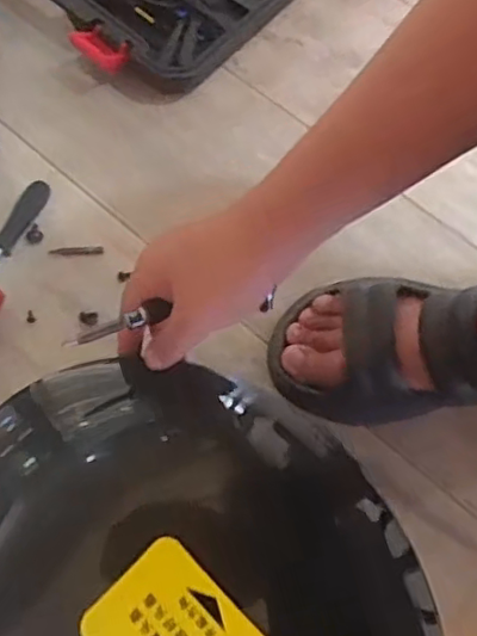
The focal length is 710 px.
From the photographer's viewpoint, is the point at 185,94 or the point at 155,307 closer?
the point at 155,307

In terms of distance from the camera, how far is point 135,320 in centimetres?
41.6

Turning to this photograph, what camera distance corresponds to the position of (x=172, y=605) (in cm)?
36.4

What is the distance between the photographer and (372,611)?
0.500 m

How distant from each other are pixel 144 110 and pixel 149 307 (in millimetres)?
337

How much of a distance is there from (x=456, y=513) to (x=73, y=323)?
1.111 feet

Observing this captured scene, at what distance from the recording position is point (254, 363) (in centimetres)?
60.5

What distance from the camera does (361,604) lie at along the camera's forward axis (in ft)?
1.640

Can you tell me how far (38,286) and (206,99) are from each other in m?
0.258

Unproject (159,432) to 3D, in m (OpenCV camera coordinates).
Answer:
(-0.054, 0.075, 0.472)

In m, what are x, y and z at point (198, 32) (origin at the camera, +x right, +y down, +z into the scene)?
(-0.041, -0.290, 0.710)

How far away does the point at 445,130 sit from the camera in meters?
0.363

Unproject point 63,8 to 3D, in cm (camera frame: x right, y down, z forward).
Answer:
(-16.9, -29.9, 65.7)

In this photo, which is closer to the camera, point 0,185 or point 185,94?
point 0,185

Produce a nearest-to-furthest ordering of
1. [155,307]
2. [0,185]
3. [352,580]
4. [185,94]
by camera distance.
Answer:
[155,307] → [352,580] → [0,185] → [185,94]

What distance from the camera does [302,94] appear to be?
71.7cm

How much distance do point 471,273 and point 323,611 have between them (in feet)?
1.050

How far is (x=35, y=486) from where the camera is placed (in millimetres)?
457

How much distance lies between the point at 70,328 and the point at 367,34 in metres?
0.444

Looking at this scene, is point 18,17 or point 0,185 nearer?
point 0,185

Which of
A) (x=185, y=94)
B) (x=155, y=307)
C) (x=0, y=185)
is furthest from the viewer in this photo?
(x=185, y=94)

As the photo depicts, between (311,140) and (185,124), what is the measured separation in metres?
0.338

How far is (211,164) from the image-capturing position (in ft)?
2.221
